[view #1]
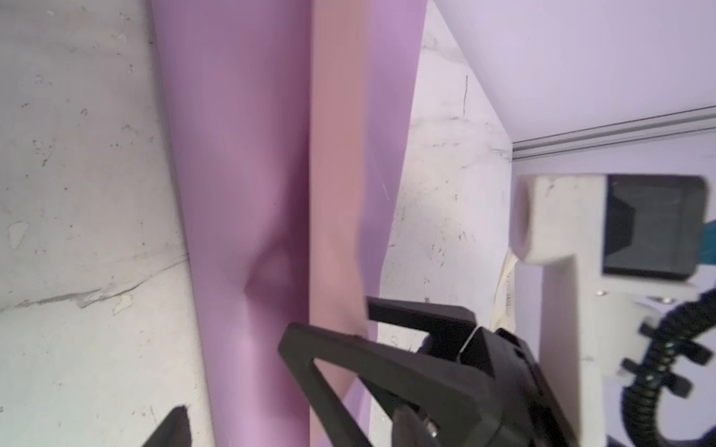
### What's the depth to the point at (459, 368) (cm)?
13.6 cm

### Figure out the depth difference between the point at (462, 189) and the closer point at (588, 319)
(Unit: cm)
44.8 cm

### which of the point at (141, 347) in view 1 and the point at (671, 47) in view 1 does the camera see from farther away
The point at (671, 47) in view 1

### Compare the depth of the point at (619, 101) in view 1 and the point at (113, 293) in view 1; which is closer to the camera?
The point at (113, 293) in view 1

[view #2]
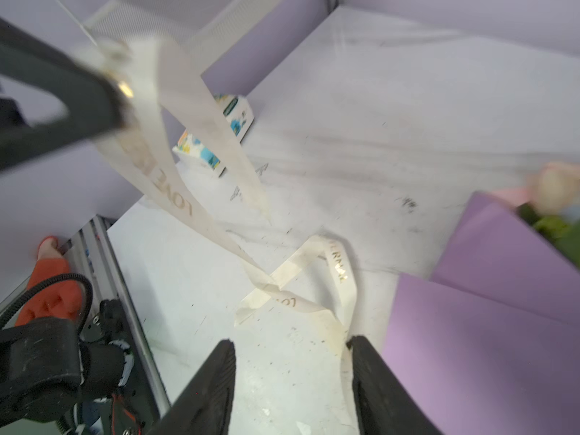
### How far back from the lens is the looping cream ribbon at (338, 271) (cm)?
32.2 cm

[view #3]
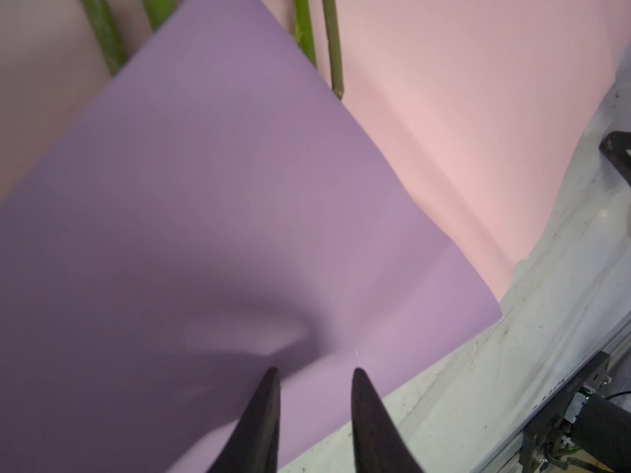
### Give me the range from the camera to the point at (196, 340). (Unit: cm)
9.3 cm

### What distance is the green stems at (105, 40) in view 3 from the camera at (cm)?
6.3 cm

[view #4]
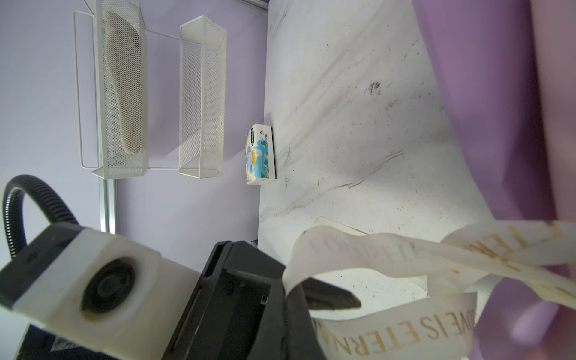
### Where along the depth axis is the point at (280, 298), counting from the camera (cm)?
7.9 cm

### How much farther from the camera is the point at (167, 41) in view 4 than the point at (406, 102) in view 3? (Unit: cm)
40.8 cm

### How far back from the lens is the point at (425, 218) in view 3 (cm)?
12.7 cm

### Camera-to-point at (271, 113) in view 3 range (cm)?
7.8 cm

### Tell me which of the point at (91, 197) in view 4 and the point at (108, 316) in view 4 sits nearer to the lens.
The point at (108, 316) in view 4

